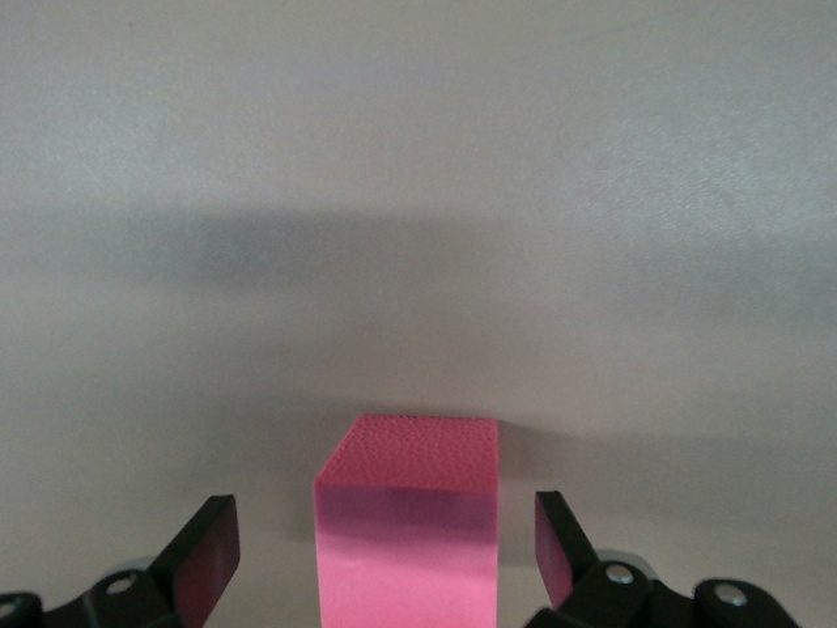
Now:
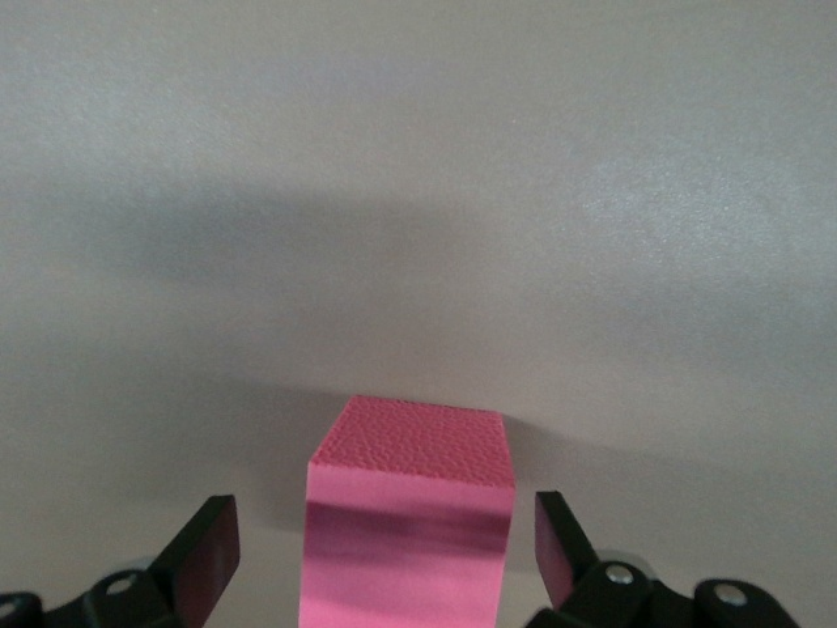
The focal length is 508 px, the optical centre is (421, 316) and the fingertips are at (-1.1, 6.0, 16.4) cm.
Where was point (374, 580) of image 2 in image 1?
[383, 583]
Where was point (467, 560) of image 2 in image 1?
[464, 564]
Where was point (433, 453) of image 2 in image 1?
[427, 463]
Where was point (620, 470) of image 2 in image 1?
[618, 465]
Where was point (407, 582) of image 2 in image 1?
[412, 585]
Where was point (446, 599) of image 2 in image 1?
[449, 599]
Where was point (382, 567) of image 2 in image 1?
[389, 571]
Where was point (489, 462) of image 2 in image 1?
[478, 468]
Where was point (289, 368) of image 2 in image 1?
[299, 391]
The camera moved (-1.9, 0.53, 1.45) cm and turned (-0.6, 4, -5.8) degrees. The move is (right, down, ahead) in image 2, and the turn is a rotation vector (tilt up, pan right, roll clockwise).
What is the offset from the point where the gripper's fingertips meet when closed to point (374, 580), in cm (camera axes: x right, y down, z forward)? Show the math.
In image 1: (383, 583)
Lens distortion: small
With the camera's turn undone = (383, 583) rotated by (0.6, -4, 5.8) degrees = (321, 572)
Disparity in x = 321 − 374 = -53 px
Pixels from centre = 321 − 421 = -100 px
Depth = (focal length × move right − pixels from centre × move ahead) ÷ disparity = (508 × (-1.9) − (-100) × 1.45) ÷ (-53) = (-965.2 − (-145)) ÷ (-53) = -820.2 ÷ (-53) = 15.5 cm
Right of the camera = (x − centre x) × depth ÷ focal length = (374 − 421) × 15.5 ÷ 508 = -1.4 cm
Down from the camera = (y − centre y) × depth ÷ focal length = (580 − 316) × 15.5 ÷ 508 = 8.1 cm
Offset = (right, down, depth) − fingertips = (-1.4, 8.1, 15.5) − (-1.1, 6.0, 16.4) = (-0.3, 2.1, -0.9) cm
Between the fingers? no
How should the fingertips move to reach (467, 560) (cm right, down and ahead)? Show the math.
In image 1: (464, 564)
Lens distortion: small
With the camera's turn undone = (464, 564) rotated by (0.6, -4, 5.8) degrees = (404, 558)
Disparity in x = 404 − 467 = -63 px
Pixels from centre = 404 − 421 = -17 px
Depth = (focal length × move right − pixels from centre × move ahead) ÷ disparity = (508 × (-1.9) − (-17) × 1.45) ÷ (-63) = (-965.2 − (-24.65)) ÷ (-63) = -940.55 ÷ (-63) = 14.9 cm
Right of the camera = (x − centre x) × depth ÷ focal length = (467 − 421) × 14.9 ÷ 508 = 1.3 cm
Down from the camera = (y − centre y) × depth ÷ focal length = (560 − 316) × 14.9 ÷ 508 = 7.2 cm
Offset = (right, down, depth) − fingertips = (1.3, 7.2, 14.9) − (-1.1, 6.0, 16.4) = (2.4, 1.2, -1.5) cm
Between the fingers? maybe
